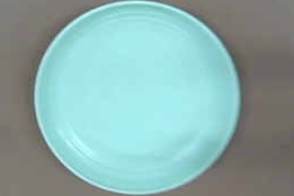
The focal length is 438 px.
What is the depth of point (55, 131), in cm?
44.5
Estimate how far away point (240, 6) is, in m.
0.420
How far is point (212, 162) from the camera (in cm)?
44.9
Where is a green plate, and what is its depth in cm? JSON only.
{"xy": [136, 97], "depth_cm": 44.8}
